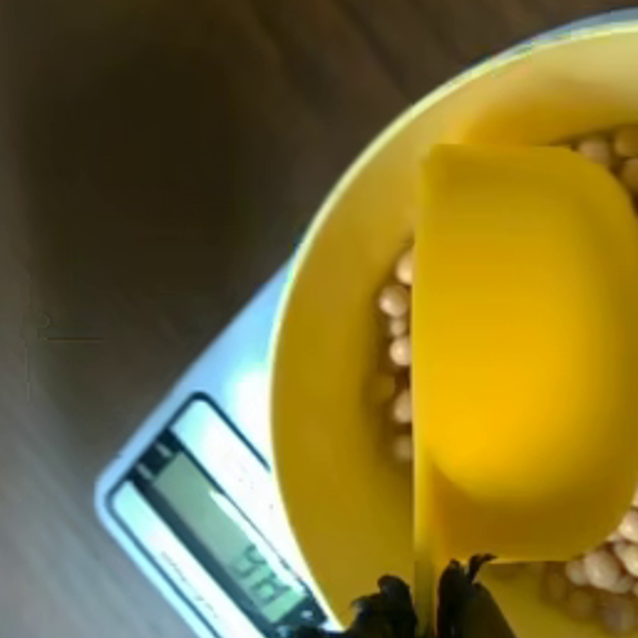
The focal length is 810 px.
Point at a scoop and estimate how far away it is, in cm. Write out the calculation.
Pixel: (530, 306)
Edges: (531, 147), (531, 559)
Span in the image = 559 - 147 = 412 px
True span ≈ 5.5 cm
Depth = focal length · true span / span in the image = 810 · 5.5 / 412 = 10.8 cm
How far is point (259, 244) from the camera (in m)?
0.22
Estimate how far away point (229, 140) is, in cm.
22.0
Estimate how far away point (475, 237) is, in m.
0.10
